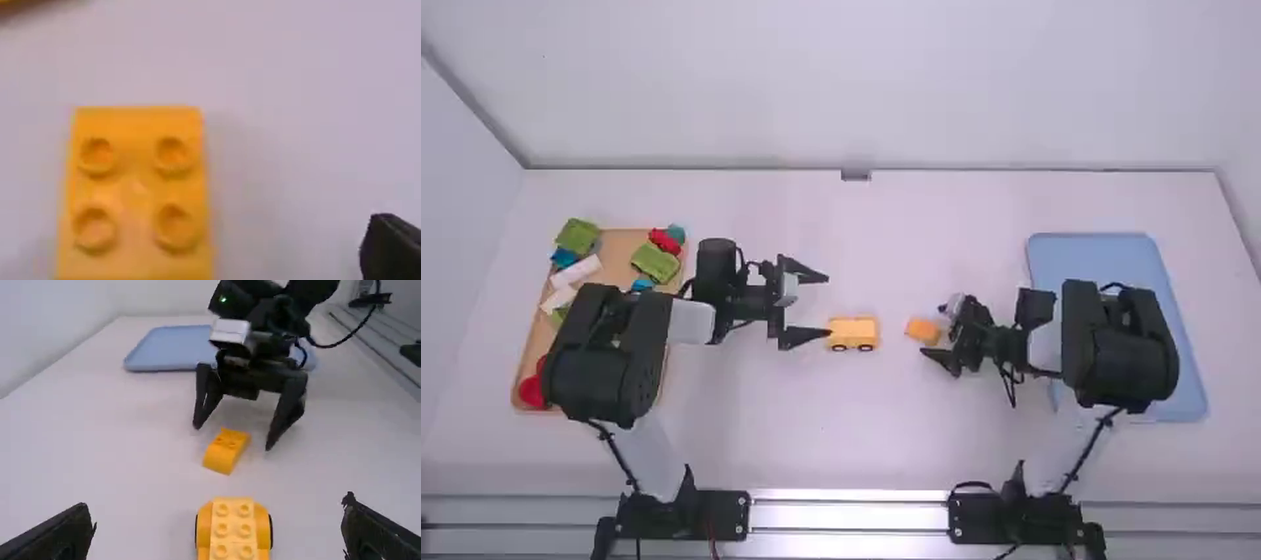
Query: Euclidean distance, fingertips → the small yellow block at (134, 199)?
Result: About 10 millimetres from the small yellow block at (134, 199).
